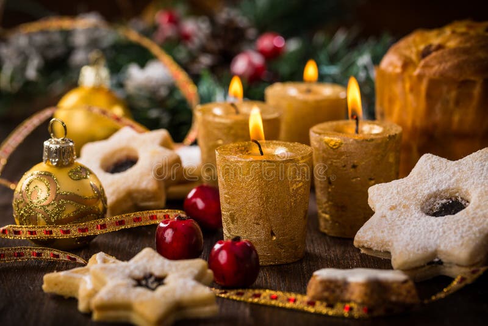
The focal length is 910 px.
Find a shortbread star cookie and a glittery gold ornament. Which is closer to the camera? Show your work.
Shortbread star cookie: at (362, 286), depth ≈ 33.6 cm
Glittery gold ornament: at (58, 191), depth ≈ 39.1 cm
Depths: 33.6 < 39.1
Answer: shortbread star cookie
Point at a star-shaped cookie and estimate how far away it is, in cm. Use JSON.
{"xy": [133, 168], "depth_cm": 44.0}
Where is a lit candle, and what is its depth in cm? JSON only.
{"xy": [351, 166], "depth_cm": 40.3}
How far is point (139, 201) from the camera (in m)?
0.436
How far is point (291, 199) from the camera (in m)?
0.378
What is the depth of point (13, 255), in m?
0.383
